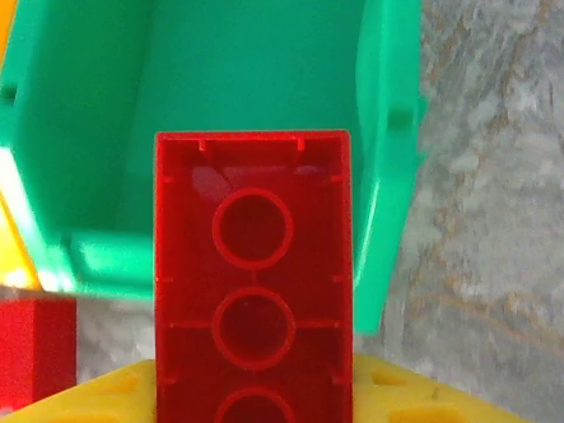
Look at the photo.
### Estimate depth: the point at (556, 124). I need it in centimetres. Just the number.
20.3

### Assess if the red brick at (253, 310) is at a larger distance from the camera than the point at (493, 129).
No.

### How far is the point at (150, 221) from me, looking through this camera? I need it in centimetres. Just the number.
20.9

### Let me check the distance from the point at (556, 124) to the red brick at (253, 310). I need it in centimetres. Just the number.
17.4

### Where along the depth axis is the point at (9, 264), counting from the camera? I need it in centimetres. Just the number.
17.1

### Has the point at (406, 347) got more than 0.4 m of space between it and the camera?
No.

